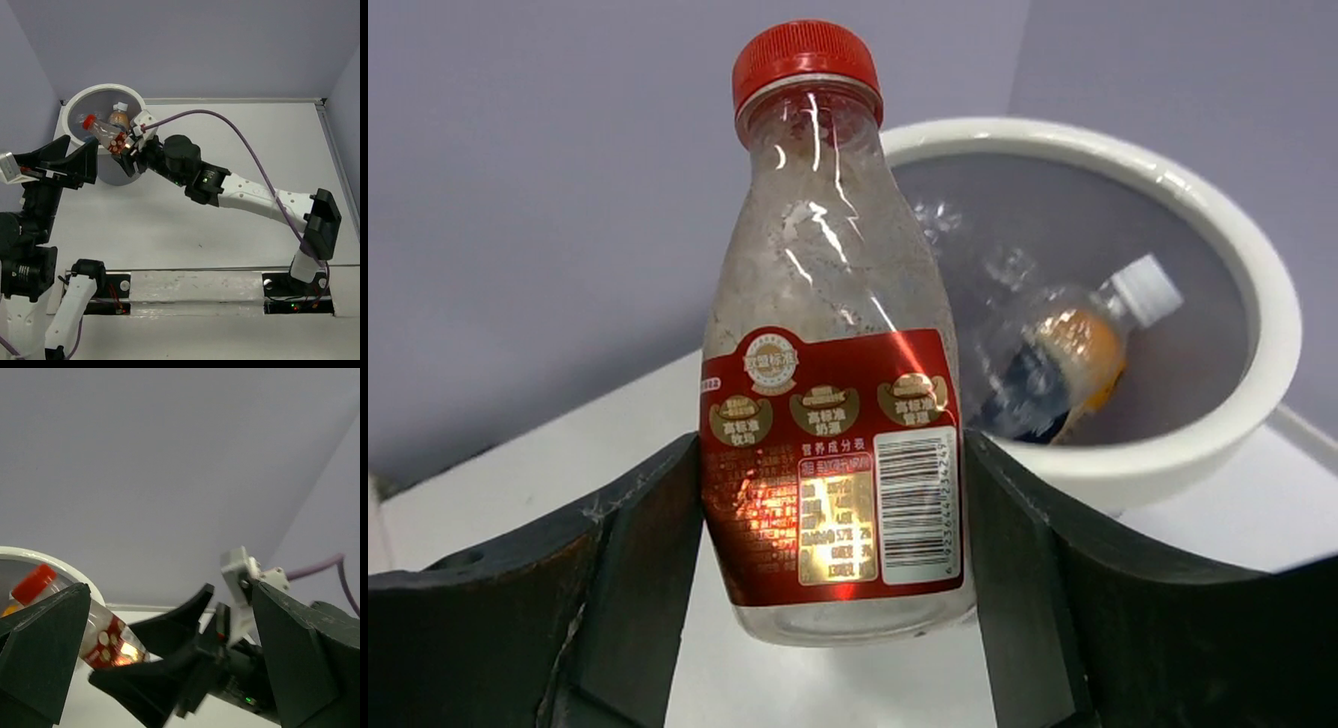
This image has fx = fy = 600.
* **the red-labelled bottle at 823,303 distance from lens:** 13.9 cm.
* **depth excess of the spot at pixel 711,138 over the white cap at 1148,290:** 19.6 cm.
* **3D dist the white cap at 1148,290 to the spot at pixel 954,353:** 22.1 cm.
* **the spot at pixel 596,650 depth:** 8.2 cm.
* **depth at the spot at pixel 457,126:** 39.4 cm.
